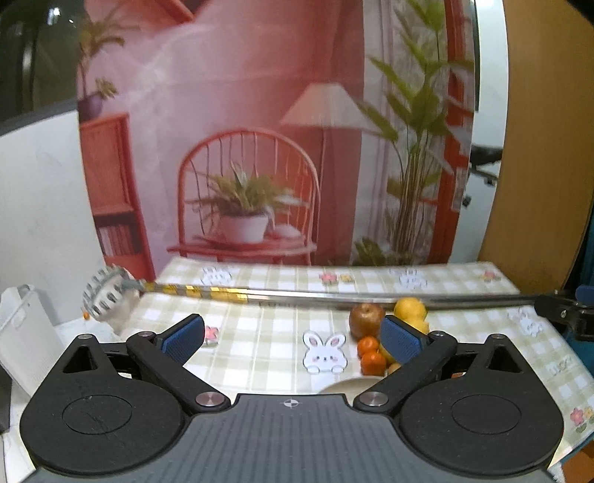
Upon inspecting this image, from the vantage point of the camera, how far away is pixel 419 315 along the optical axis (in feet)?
1.478

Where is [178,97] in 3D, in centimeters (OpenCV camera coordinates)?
(-30.5, -41.1, 61.4)

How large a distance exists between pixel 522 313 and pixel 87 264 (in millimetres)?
1613

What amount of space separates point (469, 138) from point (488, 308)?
1.789ft

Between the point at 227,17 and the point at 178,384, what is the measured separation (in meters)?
0.805

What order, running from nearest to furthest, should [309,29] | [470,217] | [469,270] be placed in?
[309,29] → [469,270] → [470,217]

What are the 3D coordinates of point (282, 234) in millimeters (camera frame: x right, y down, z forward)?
(-31, -51, 830)

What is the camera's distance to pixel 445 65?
0.597 m

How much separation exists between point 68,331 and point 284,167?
4.361 ft

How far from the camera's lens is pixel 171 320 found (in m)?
0.484

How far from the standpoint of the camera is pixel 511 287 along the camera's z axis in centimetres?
57.3

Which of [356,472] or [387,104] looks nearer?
[356,472]

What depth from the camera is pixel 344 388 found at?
347mm

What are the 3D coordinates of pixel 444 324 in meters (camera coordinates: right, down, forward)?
(0.301, 0.144, 0.476)

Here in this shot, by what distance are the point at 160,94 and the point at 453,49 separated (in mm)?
867

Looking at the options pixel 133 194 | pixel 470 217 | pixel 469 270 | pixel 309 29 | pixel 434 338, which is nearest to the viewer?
pixel 434 338

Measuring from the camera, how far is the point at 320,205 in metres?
0.796

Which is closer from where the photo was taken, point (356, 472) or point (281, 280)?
point (356, 472)

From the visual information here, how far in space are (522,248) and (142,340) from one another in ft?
2.851

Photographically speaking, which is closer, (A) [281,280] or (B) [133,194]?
(A) [281,280]

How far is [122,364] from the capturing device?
0.268ft

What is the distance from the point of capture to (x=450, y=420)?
0.153 ft

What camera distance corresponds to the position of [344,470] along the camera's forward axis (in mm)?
39
